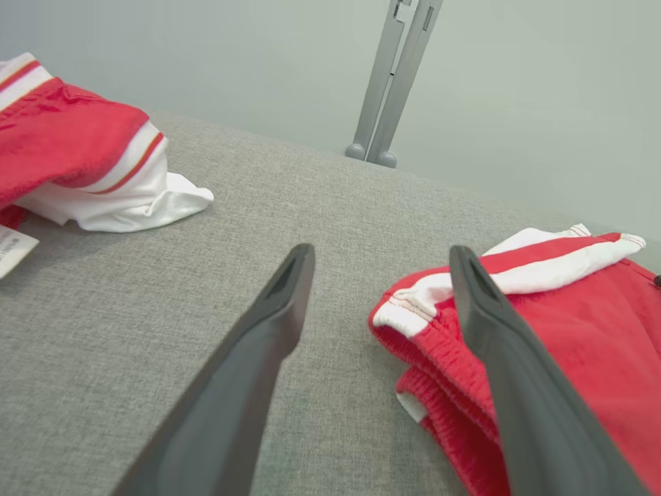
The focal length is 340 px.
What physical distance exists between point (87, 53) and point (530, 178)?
884mm

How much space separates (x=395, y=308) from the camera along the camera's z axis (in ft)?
0.484

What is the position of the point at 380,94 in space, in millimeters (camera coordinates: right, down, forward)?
(93, -285, 606)

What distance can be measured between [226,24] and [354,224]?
49.2cm

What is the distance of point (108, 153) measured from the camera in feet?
0.580

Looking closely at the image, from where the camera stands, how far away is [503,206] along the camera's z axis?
0.350m

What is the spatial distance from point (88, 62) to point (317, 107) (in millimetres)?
400

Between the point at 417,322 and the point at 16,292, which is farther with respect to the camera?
the point at 16,292

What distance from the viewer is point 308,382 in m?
0.163

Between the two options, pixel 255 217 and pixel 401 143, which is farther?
pixel 401 143

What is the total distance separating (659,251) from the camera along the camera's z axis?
14.51 inches

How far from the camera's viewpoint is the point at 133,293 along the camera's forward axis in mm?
180

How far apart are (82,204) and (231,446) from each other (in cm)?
17.9

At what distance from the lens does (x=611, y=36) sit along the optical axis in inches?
19.62

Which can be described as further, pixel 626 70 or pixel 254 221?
pixel 626 70

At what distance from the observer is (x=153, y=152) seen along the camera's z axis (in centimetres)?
20.3

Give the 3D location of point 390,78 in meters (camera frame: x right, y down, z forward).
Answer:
(0.108, -0.307, 0.587)
